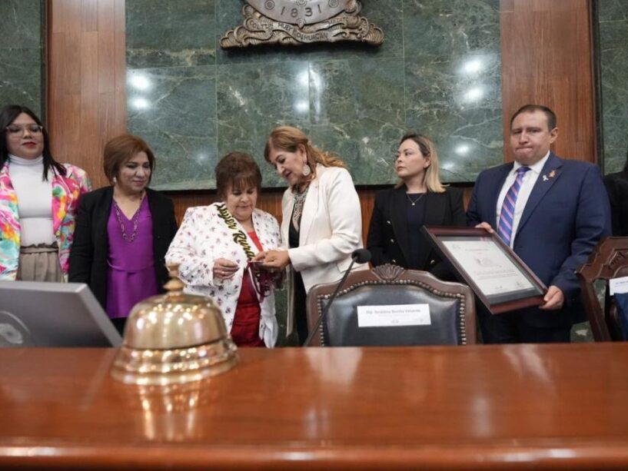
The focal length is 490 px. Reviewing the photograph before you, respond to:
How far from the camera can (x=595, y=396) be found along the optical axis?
2.00ft

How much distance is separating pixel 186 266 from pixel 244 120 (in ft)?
6.27

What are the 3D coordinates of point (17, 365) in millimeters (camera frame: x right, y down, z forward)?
(-511, 224, 866)

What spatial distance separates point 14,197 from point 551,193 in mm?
2395

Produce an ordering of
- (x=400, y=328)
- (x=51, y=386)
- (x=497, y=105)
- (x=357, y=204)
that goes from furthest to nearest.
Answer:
(x=497, y=105)
(x=357, y=204)
(x=400, y=328)
(x=51, y=386)

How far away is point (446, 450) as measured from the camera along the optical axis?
47 centimetres

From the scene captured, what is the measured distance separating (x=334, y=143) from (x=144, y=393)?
3.10 m

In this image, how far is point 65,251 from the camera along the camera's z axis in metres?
2.42

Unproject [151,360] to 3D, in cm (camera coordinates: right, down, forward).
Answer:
(-24, 19, 74)

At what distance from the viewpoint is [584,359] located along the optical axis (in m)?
0.80

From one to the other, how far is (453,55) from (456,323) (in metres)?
2.64

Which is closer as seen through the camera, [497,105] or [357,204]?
[357,204]

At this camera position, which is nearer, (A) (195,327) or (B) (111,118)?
(A) (195,327)

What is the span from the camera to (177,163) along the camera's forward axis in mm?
3746

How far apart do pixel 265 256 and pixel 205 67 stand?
2207 mm

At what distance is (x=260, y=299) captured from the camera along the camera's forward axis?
214 cm

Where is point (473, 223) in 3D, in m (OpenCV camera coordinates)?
(0.76, -0.06, 2.33)

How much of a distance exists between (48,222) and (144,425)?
7.06 feet

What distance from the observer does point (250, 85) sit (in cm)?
369

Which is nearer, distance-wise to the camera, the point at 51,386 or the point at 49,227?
the point at 51,386

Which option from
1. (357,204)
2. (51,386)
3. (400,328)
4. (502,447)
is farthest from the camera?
(357,204)

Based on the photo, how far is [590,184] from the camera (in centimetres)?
199

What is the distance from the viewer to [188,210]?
2.26 meters
